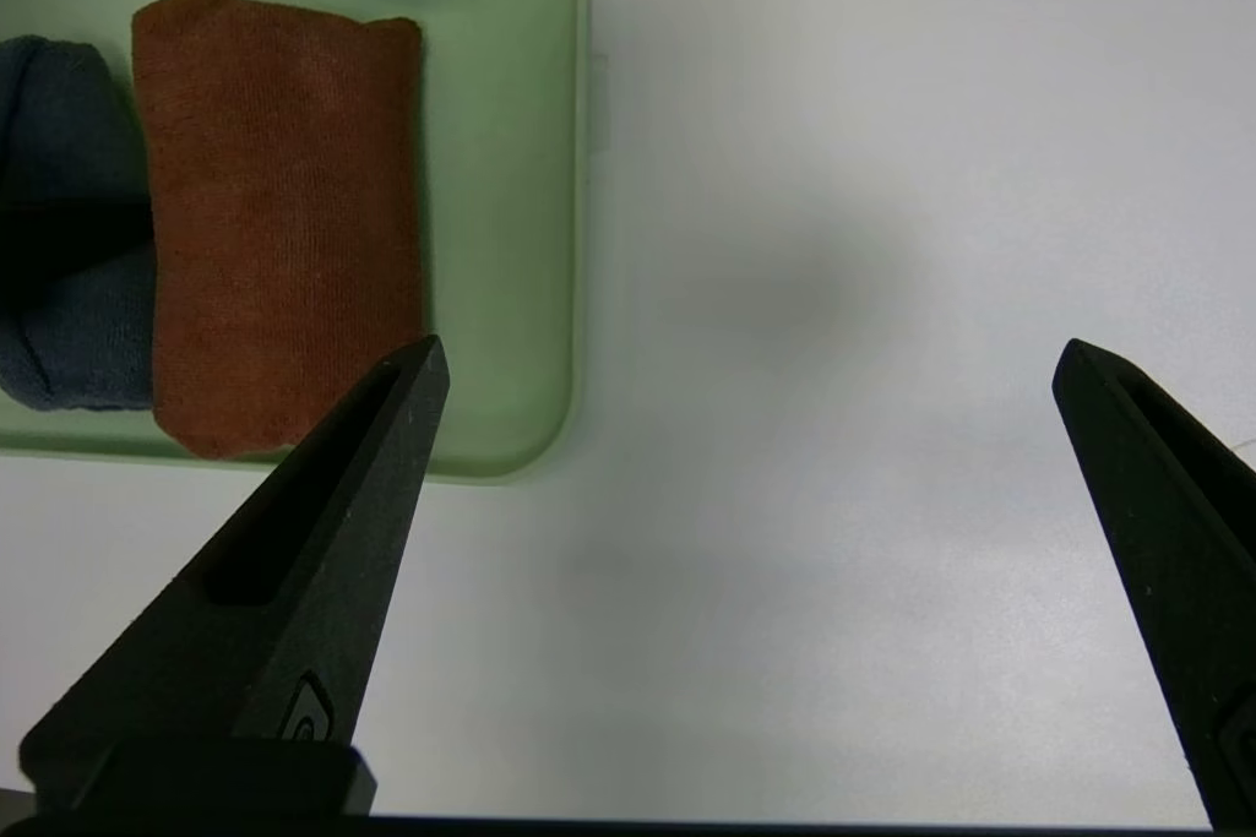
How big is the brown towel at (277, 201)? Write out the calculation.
Physical size ≈ 13.1 cm
Opposite edges: (275, 5), (281, 445)
Apparent size = √((281 - 275)² + (445 - 5)²) = 440 px
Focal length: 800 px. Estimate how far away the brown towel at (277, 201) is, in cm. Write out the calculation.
Depth = focal length × physical size / apparent size = 800 × 13.1 / 440 = 23.8 cm
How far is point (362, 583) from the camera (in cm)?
9.5
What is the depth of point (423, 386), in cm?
11.8
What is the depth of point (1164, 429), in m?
0.10
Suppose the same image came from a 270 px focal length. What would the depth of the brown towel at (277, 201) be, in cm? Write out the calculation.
Depth = focal length × physical size / apparent size = 270 × 13.1 / 440 = 8.0 cm
